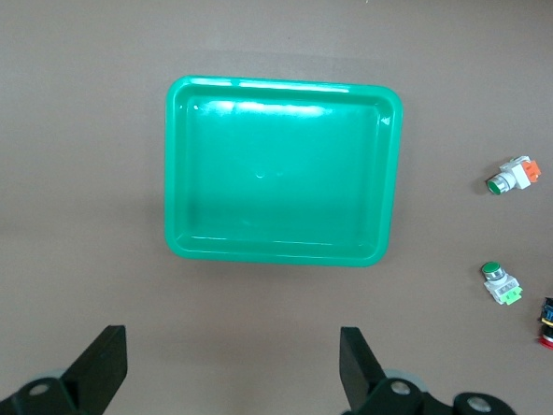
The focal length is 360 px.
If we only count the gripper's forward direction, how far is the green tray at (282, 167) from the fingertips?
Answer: Looks like 39.2cm.
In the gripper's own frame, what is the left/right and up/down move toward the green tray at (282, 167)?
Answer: Move the gripper 4.8cm to the right and 7.3cm up.
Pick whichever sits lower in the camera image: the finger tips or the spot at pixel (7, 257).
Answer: The finger tips are lower in the camera image.
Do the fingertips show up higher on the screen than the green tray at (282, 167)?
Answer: No.
